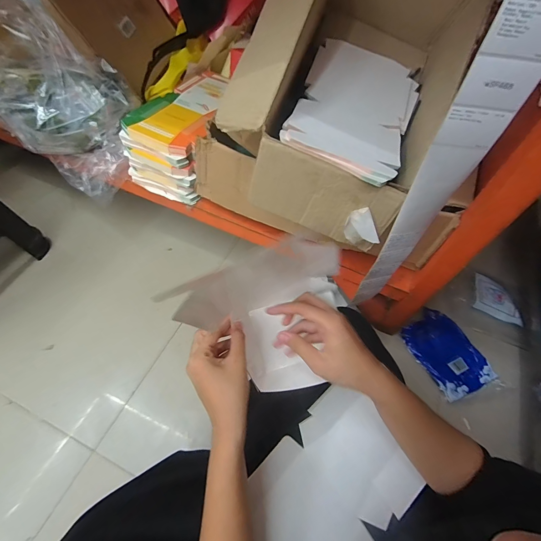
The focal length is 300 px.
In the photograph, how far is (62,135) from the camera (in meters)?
0.68

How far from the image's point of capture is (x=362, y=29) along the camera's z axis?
59.6 centimetres

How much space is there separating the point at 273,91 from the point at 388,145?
0.20 meters

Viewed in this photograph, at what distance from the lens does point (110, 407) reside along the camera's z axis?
60.5 cm

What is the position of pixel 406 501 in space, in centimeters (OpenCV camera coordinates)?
(18.7, 31.6, 41.7)

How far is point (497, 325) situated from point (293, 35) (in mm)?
786

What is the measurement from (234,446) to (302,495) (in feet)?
0.58

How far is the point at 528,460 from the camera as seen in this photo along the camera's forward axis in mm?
551

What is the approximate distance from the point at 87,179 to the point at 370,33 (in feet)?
2.28

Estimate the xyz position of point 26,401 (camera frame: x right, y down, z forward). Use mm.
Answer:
(-486, 261, 606)

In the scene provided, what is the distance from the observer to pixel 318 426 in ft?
1.51

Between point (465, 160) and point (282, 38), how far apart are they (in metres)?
0.31

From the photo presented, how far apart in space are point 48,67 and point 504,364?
1249mm

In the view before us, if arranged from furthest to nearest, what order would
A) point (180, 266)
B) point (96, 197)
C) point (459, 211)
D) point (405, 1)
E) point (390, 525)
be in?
point (180, 266), point (96, 197), point (405, 1), point (459, 211), point (390, 525)

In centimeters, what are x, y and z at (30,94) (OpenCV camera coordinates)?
(-53.4, -39.1, 67.8)

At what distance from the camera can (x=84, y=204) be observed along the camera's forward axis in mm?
921

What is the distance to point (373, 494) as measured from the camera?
429 millimetres

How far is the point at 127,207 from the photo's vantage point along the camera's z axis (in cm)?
76.8

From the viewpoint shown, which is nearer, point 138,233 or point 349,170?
point 349,170

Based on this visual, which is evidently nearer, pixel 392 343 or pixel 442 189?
pixel 442 189

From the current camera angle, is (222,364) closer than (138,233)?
Yes

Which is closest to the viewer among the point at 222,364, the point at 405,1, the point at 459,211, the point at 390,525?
the point at 222,364

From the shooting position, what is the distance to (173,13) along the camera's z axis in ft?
2.73
